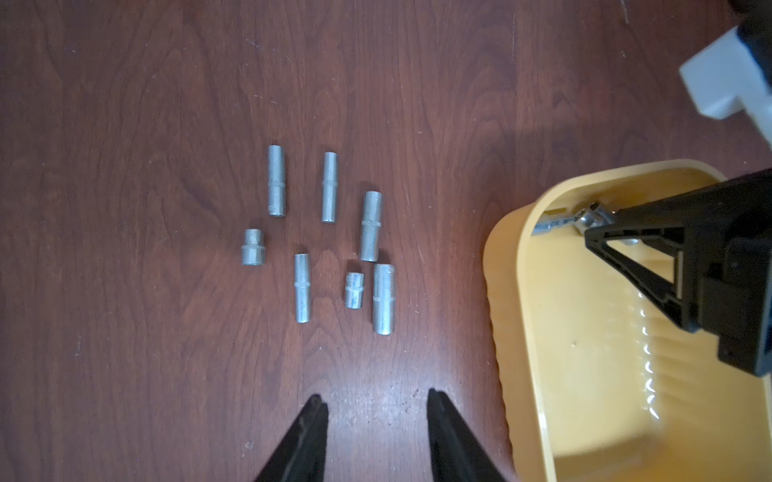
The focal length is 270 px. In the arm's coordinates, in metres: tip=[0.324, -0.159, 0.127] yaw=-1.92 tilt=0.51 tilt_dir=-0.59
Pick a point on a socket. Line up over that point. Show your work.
Socket: pixel (584, 218)
Where the gripper would land: (362, 316)
Gap right in the picture ~ 0.174 m
Gap up in the picture ~ 0.071 m
Picture right, in the arm's axes = (cos(yaw), sin(yaw)) = (cos(-1.92), sin(-1.92)) = (-0.342, -0.940)
Picture up, in the arm's axes = (-sin(yaw), cos(yaw)) = (0.940, -0.342)
Move = gap right * picture right + gap up * picture up = 0.174 * (-0.342, -0.940) + 0.071 * (0.940, -0.342) = (0.007, -0.188) m
Target = tip + move = (0.324, -0.159) + (0.007, -0.188) = (0.331, -0.347) m
Length of the move = sqrt(0.007**2 + (-0.188)**2) = 0.188 m
Lined up before moving (within 0.02 m)? 0.188 >= 0.02, so no
